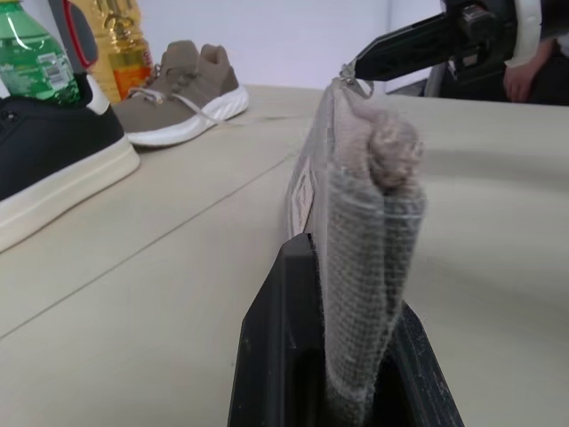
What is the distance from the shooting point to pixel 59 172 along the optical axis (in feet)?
1.04

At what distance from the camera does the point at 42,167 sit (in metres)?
0.31

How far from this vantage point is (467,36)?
0.22 meters

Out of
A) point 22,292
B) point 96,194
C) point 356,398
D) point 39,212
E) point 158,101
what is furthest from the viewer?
point 158,101

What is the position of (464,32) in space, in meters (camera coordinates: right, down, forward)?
(0.117, -0.119, 0.225)

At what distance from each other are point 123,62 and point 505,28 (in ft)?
1.53

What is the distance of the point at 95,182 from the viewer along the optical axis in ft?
1.15

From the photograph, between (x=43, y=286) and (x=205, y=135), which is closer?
(x=43, y=286)

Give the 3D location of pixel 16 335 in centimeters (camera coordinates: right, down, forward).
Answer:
(-15.6, 7.0, 20.3)

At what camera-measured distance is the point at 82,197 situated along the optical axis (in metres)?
0.34

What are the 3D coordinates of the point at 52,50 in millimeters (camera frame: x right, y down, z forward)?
(-215, -155, 324)

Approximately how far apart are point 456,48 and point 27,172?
0.35 meters

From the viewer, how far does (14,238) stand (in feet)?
0.93

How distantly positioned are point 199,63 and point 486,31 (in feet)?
1.24

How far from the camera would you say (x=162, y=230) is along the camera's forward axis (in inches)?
11.38

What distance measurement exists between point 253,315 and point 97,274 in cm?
22.0

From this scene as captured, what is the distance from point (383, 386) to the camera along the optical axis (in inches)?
2.38

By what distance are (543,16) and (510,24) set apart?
2.0 centimetres

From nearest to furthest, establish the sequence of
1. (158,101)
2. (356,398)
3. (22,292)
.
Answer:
(356,398) → (22,292) → (158,101)

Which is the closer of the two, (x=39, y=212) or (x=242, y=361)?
(x=242, y=361)

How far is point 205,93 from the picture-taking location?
0.50 m

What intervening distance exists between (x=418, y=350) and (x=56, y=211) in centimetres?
34.2

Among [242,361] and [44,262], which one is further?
[44,262]
